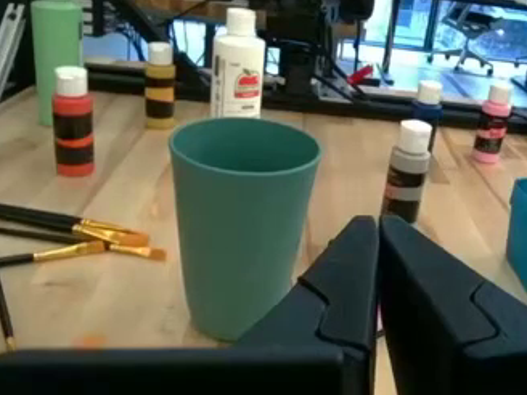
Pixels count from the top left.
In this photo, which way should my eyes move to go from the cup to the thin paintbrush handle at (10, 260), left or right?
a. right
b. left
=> b
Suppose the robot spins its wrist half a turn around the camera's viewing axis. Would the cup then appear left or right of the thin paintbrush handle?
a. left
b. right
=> a
